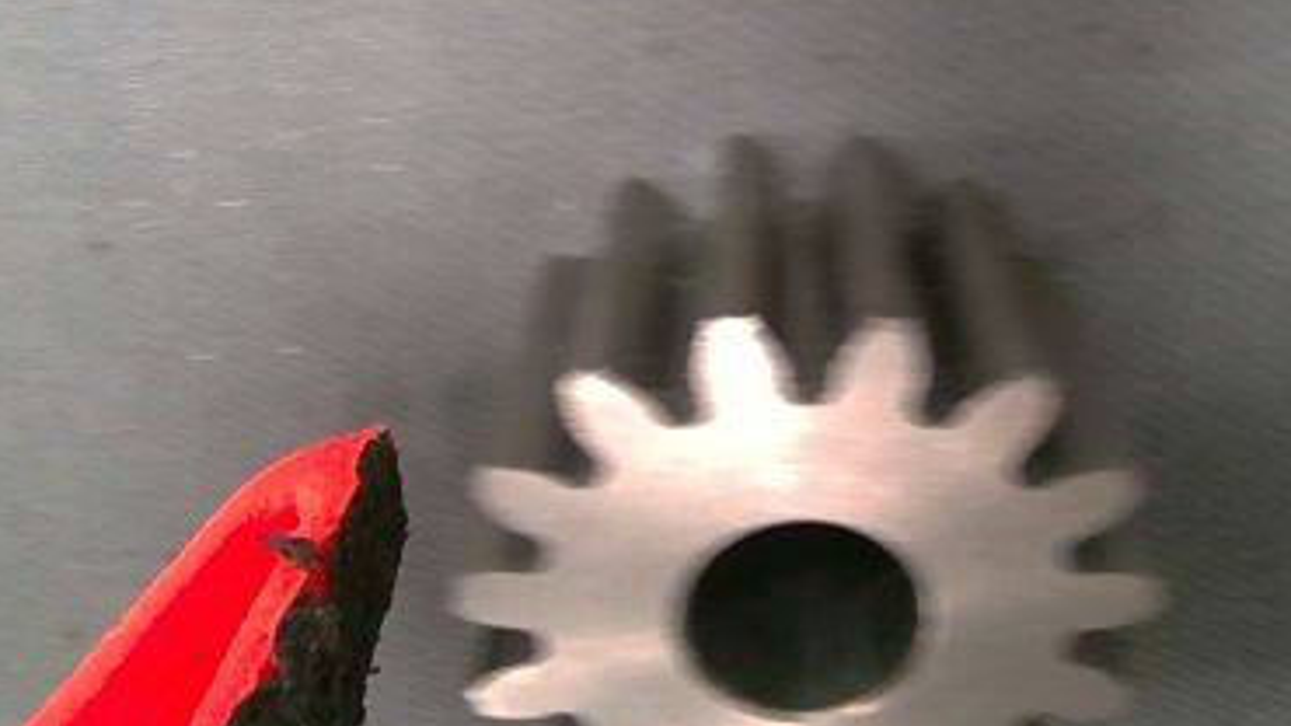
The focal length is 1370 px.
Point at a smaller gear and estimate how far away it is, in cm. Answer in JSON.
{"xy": [811, 588], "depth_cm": 9.3}
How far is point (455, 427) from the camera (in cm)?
10.8
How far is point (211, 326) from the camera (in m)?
0.104
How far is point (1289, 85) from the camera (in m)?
0.098
